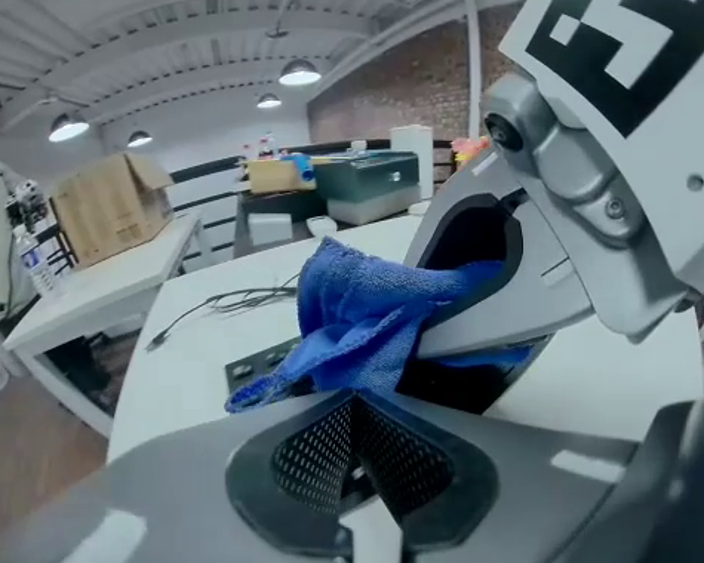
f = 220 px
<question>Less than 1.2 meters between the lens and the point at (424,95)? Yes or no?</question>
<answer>no</answer>
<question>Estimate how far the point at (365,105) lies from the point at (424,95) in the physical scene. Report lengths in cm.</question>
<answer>Just about 133.0 centimeters.</answer>
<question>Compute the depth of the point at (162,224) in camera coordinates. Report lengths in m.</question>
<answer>Depth: 0.709 meters.</answer>
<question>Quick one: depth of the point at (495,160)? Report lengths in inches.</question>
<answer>3.5 inches from the camera.</answer>
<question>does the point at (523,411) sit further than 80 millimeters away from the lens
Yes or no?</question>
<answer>yes</answer>
